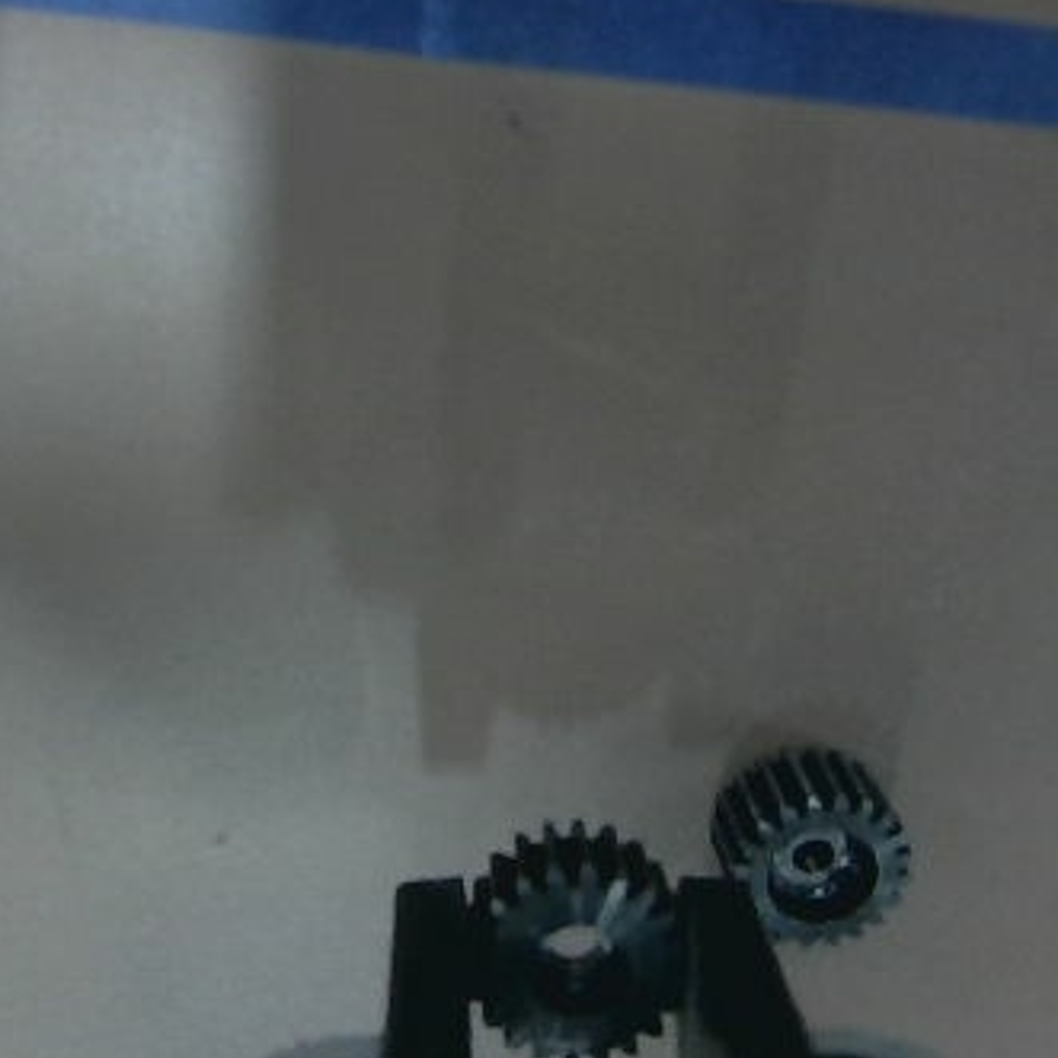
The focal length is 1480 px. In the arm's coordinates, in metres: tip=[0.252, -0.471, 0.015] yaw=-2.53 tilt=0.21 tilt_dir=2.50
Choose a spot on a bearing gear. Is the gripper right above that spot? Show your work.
Bearing gear: pixel (807, 832)
Where the gripper would land: (571, 972)
Error right in the picture ≈ 0.029 m
Error up in the picture ≈ 0.007 m
Picture right, in the arm's axes = (cos(yaw), sin(yaw)) = (cos(-2.53), sin(-2.53)) = (-0.819, -0.574)
Picture up, in the arm's axes = (-sin(yaw), cos(yaw)) = (0.574, -0.819)
Move = error right × picture right + error up × picture up = 0.029 × (-0.819, -0.574) + 0.007 × (0.574, -0.819) = (-0.020, -0.022) m
Goal = tip + move = (0.252, -0.471) + (-0.020, -0.022) = (0.232, -0.493) m
Distance to move = √((-0.020)² + (-0.022)²) = 0.030 m
Lined up (within 0.02 m)? 0.030 ≥ 0.02, so no
